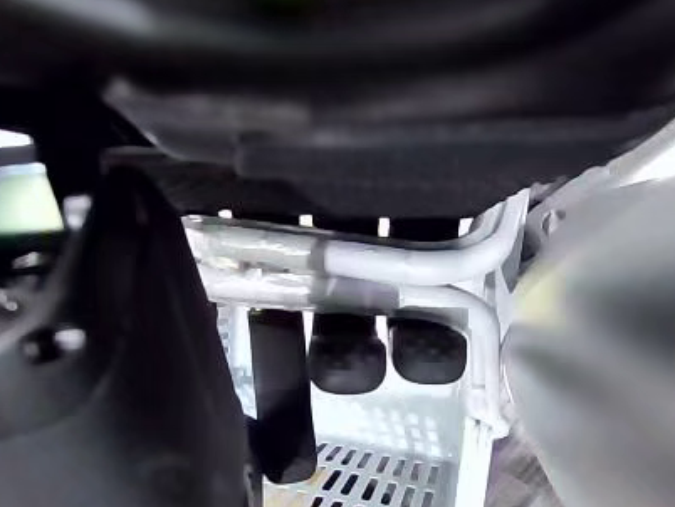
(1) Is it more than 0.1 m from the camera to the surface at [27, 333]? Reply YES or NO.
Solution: NO
